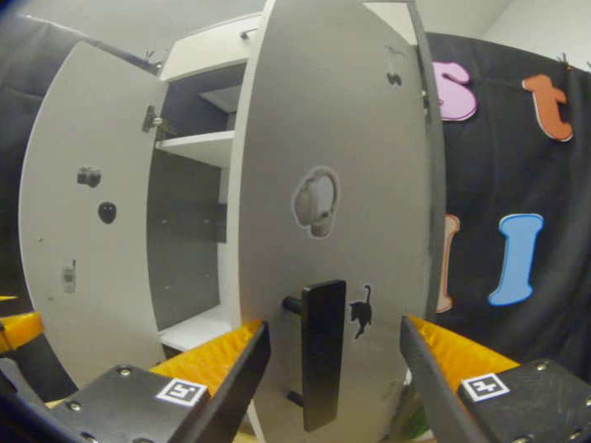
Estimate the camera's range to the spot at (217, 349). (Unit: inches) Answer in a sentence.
The z-distance from the camera to the spot at (217, 349) is 5 inches.
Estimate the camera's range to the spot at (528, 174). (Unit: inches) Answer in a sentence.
The z-distance from the camera to the spot at (528, 174) is 21 inches.
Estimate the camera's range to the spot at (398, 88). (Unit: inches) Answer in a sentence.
The z-distance from the camera to the spot at (398, 88) is 10 inches.
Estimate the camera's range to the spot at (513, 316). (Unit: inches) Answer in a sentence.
The z-distance from the camera to the spot at (513, 316) is 22 inches.
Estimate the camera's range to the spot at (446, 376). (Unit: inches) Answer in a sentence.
The z-distance from the camera to the spot at (446, 376) is 3 inches.
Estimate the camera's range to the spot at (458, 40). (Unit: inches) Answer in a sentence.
The z-distance from the camera to the spot at (458, 40) is 22 inches.
